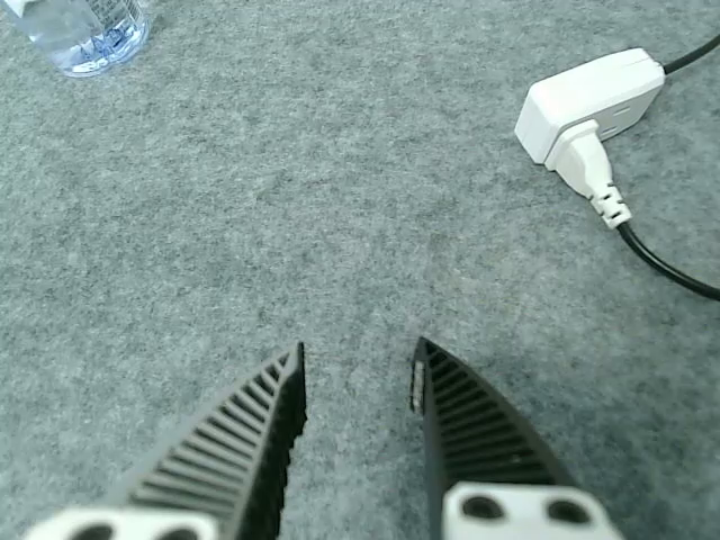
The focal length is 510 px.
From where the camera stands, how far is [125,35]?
0.28m

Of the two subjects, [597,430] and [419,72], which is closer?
[597,430]

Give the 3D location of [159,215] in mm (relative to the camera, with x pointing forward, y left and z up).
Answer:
(238, 88, 24)

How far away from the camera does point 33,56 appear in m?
0.29

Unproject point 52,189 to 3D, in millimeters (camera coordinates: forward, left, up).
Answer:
(258, 149, 38)

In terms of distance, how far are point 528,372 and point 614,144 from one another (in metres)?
0.10

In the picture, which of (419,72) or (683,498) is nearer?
(683,498)

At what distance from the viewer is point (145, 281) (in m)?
0.23

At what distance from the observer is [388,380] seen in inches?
7.53

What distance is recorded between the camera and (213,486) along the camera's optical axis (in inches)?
3.26

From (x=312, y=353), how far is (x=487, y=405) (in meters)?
0.11

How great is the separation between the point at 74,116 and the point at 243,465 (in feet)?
0.82

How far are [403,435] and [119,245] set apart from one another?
15.3 cm

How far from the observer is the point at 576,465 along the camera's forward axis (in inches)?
6.74

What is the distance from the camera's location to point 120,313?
0.733 feet

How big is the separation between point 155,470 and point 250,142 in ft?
0.61

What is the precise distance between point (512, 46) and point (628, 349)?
0.480 feet

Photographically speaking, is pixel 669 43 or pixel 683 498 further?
pixel 669 43

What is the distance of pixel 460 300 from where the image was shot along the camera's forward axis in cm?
19.8

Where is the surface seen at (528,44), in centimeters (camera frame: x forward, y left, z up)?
(24.0, -8.3, 10.3)

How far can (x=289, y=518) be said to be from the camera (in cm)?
18.0
